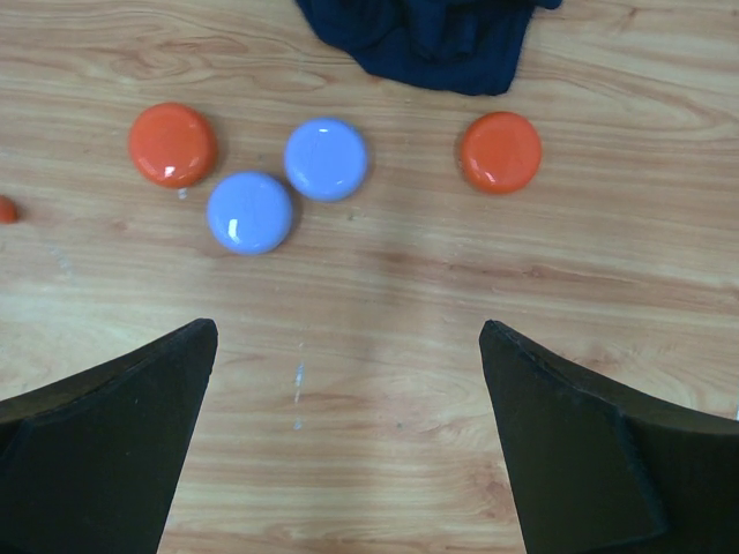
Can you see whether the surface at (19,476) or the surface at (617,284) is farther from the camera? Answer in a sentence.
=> I'd go with the surface at (617,284).
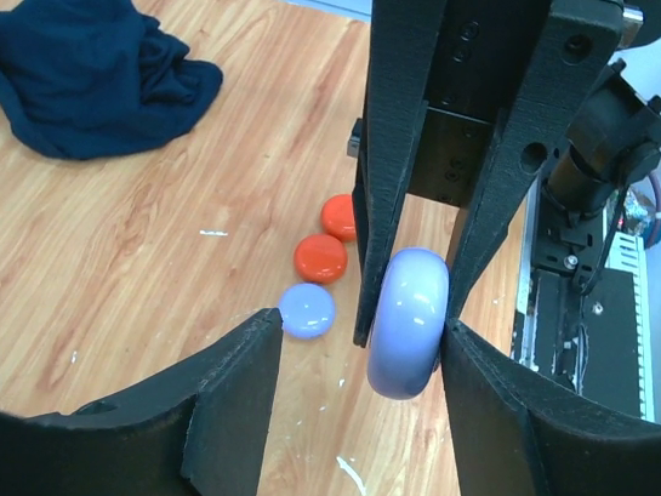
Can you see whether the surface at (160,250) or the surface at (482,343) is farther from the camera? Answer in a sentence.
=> I'd go with the surface at (160,250).
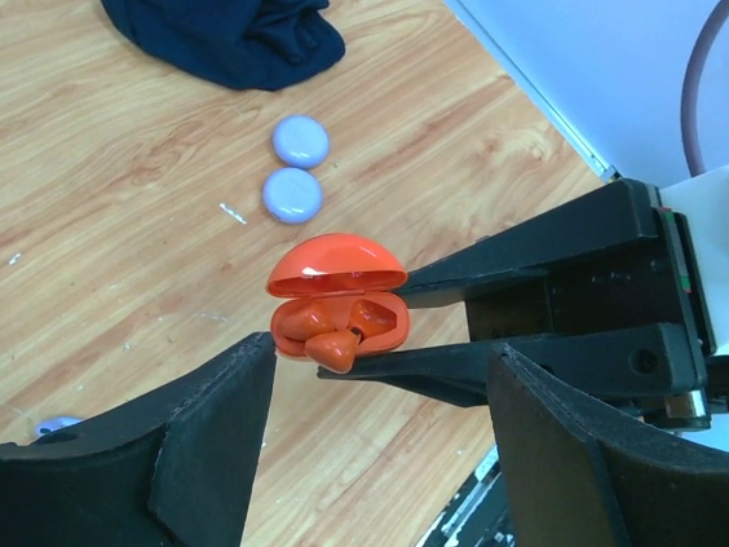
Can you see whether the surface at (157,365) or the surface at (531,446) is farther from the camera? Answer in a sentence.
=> I'd go with the surface at (157,365).
